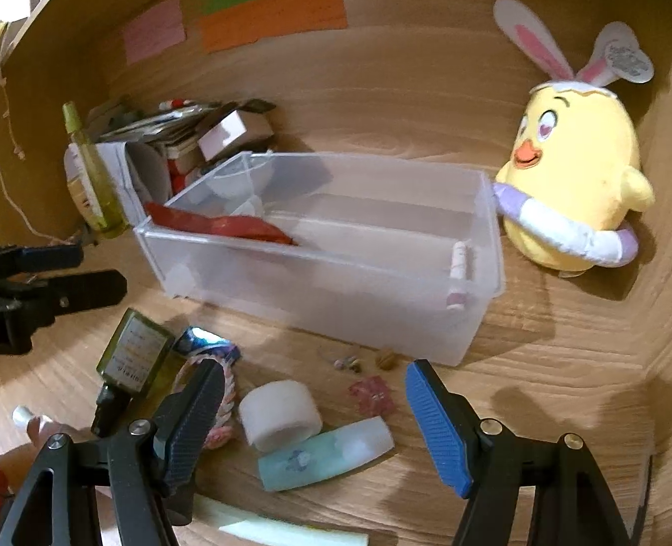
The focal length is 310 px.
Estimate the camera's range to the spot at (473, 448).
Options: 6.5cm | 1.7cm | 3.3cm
6.5cm
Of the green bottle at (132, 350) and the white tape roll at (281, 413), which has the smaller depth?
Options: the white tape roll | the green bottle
the white tape roll
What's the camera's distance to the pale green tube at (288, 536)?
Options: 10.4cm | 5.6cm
10.4cm
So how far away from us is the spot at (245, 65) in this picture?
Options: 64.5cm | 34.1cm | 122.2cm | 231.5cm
34.1cm
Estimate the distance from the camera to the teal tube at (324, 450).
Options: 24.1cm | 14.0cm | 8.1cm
14.0cm
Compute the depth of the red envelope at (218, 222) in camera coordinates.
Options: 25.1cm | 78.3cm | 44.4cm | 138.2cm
25.1cm
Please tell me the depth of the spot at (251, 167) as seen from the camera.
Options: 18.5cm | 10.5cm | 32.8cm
32.8cm
